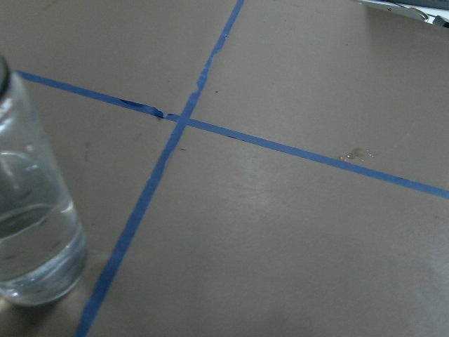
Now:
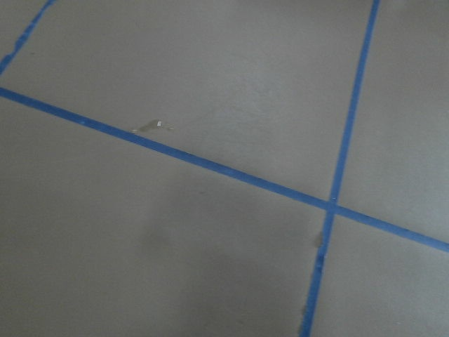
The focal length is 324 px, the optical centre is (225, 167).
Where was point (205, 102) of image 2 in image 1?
[390, 132]
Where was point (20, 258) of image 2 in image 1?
[285, 300]
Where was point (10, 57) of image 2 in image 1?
[196, 94]
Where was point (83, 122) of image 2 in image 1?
[289, 151]
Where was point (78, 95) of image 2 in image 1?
[274, 127]
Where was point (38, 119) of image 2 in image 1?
[244, 148]
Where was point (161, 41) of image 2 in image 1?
[325, 81]
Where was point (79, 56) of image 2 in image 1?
[260, 94]
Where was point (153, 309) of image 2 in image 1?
out of view
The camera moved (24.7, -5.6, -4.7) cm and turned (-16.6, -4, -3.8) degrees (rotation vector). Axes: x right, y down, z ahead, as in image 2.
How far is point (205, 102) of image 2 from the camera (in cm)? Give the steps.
In image 1: (390, 132)
Lens distortion: small
With the camera's turn undone = (390, 132) rotated by (16.6, 4, 3.8) degrees = (439, 41)
Disparity in x = 439 - 205 = 234 px
Pixels from centre = 439 - 225 = 214 px
Depth = (focal length * move right - pixels from centre * move ahead) / disparity = (324 * 24.7 - 214 * (-4.7)) / 234 = (8002.8 - (-1005.8)) / 234 = 9008.6 / 234 = 38.5 cm
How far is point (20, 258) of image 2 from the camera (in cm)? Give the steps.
In image 1: (285, 300)
Lens distortion: small
With the camera's turn undone = (285, 300) rotated by (16.6, 4, 3.8) degrees = (298, 205)
Disparity in x = 298 - 20 = 278 px
Pixels from centre = 298 - 225 = 73 px
Depth = (focal length * move right - pixels from centre * move ahead) / disparity = (324 * 24.7 - 73 * (-4.7)) / 278 = (8002.8 - (-343.1)) / 278 = 8345.9 / 278 = 30.0 cm
